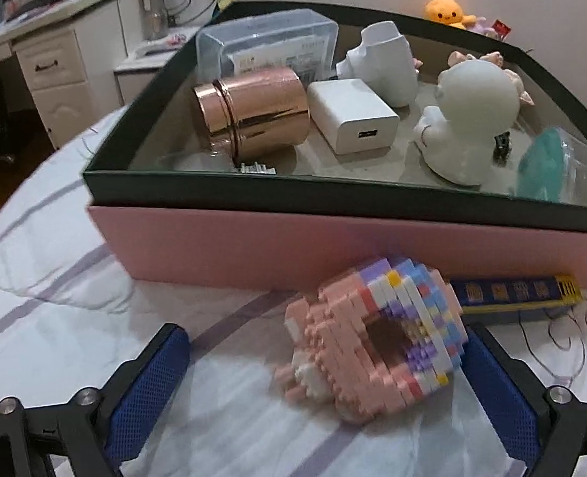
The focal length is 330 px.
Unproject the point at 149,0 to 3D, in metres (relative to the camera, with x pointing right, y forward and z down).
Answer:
(-0.562, 0.904, -0.873)

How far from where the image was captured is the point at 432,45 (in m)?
0.24

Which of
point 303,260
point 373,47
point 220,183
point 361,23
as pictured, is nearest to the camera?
point 220,183

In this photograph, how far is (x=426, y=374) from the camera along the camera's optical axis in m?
0.09

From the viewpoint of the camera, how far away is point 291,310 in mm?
100

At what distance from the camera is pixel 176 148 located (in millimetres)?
157

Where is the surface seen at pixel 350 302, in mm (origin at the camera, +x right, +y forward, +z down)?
(16, 89, 18)

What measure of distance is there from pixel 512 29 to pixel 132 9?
147.7 cm

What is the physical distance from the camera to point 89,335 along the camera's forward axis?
0.373ft

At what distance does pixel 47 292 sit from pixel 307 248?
125 mm

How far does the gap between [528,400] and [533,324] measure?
83 millimetres

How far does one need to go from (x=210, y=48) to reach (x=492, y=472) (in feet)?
0.78

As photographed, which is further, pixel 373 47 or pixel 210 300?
pixel 373 47

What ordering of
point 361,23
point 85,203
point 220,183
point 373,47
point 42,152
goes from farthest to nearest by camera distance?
point 42,152 > point 361,23 > point 373,47 > point 85,203 > point 220,183

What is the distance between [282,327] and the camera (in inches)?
4.83

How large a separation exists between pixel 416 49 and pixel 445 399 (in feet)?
0.91

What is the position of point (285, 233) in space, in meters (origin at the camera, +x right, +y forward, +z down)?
(-0.002, 0.099, -0.001)

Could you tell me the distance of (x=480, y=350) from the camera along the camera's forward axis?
0.282 ft

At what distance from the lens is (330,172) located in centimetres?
17.1

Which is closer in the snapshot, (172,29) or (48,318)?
(48,318)

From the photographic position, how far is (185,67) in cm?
16.1

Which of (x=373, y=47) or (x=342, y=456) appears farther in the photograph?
(x=373, y=47)

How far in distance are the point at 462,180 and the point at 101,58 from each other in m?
1.13
